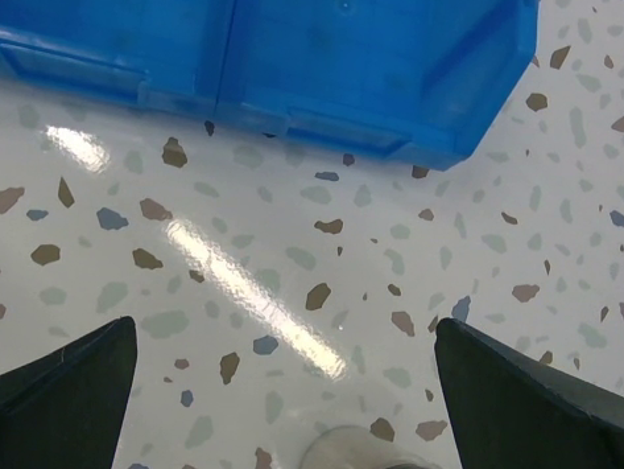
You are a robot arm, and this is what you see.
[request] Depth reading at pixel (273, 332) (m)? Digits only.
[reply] 0.323
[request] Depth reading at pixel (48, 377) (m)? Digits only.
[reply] 0.098
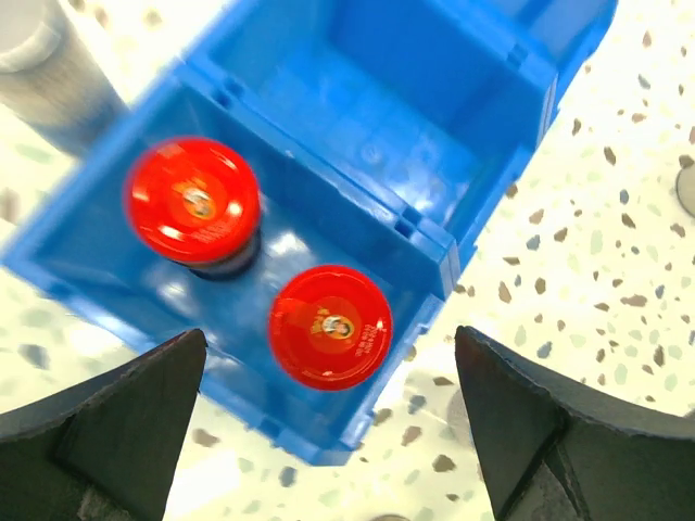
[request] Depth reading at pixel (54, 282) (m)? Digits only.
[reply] 0.223
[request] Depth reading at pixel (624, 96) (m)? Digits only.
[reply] 0.455
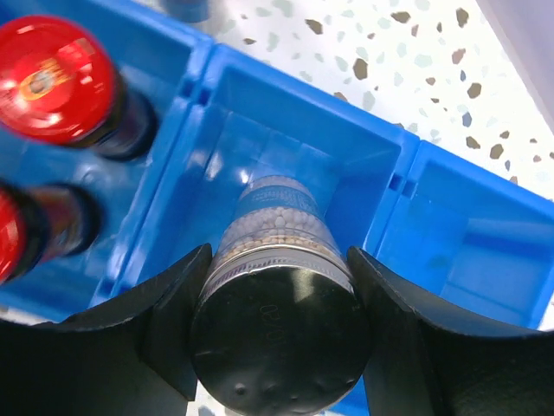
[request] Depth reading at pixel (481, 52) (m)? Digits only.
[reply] 0.364
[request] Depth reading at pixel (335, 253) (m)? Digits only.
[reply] 0.119
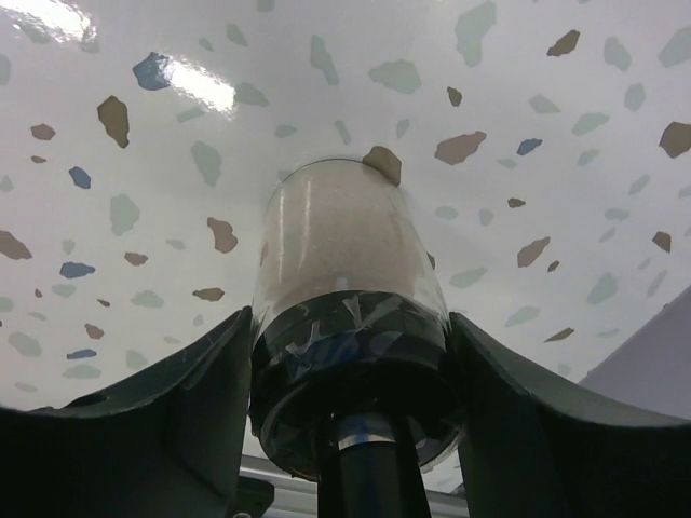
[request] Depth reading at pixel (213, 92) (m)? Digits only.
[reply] 0.162
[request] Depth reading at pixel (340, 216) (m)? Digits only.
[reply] 0.149
